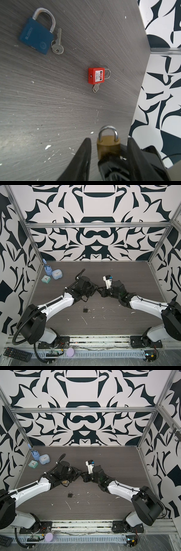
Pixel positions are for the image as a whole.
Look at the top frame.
Along the optical axis, what's the offset from the small brass padlock at column 108, row 144 to the red padlock at column 96, row 76?
Options: 0.117 m | 0.261 m | 0.175 m | 0.079 m
Answer:
0.175 m
Given 0.3 m, is the blue padlock at column 36, row 37 nearer the camera than that?
Options: No | Yes
Answer:
Yes
Tell me how far into the scene the key at column 95, row 88 sits, measured from the camera.
Options: 0.299 m | 0.152 m | 0.589 m
Answer:
0.299 m
When you look at this picture and think about how far things are from the camera, which would you say is nearer, the point at column 122, row 98 or the point at column 92, row 50?
Options: the point at column 122, row 98 | the point at column 92, row 50
Answer:
the point at column 92, row 50
Distance of the red padlock at column 96, row 76 relative to the point at column 104, row 109?
Options: 0.141 m | 0.259 m | 0.077 m
Answer:
0.141 m
Where along the depth axis is the point at column 166, row 24, counting from the camera?
Options: 0.210 m | 0.452 m
Answer:
0.452 m
